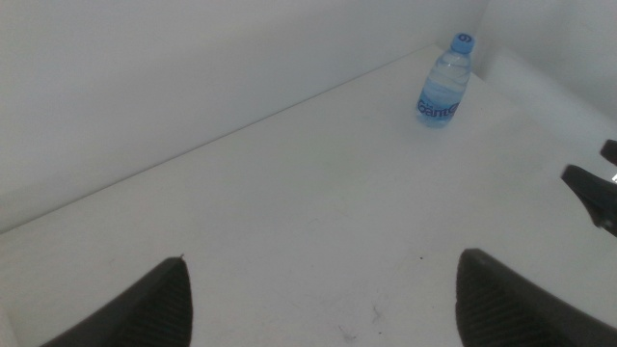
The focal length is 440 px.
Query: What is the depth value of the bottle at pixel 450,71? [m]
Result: approx. 0.658 m
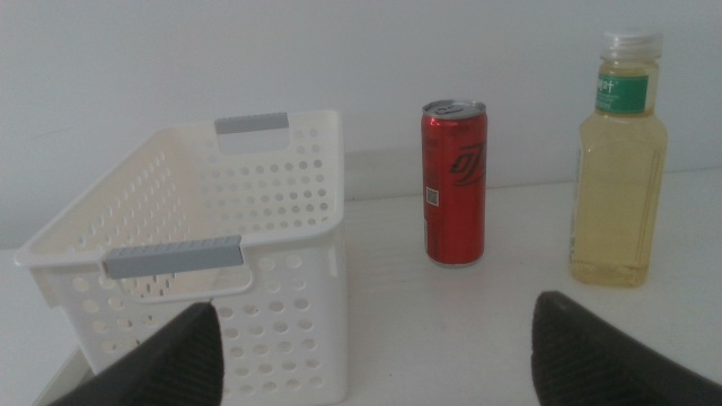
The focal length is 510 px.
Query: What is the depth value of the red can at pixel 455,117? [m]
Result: approx. 0.409 m
